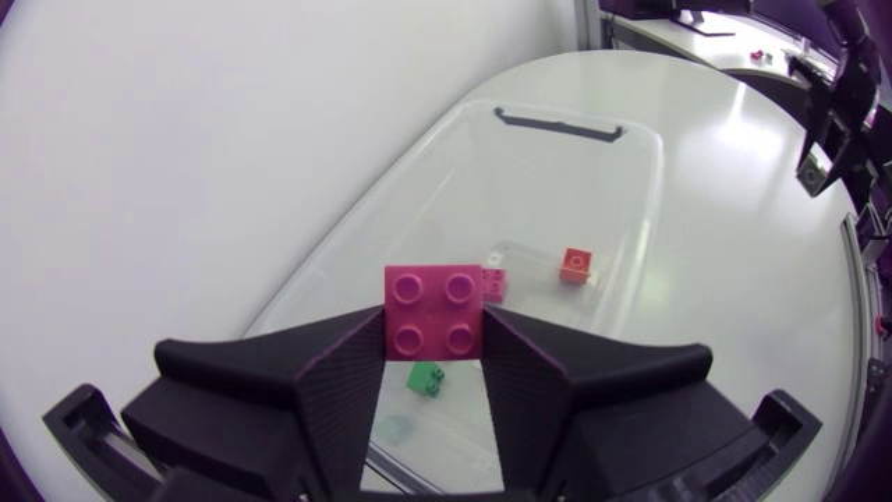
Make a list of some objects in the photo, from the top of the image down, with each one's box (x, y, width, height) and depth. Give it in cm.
1. red toy brick: [560, 248, 32, 36], 31.2 cm
2. green toy brick: [407, 361, 38, 36], 27.2 cm

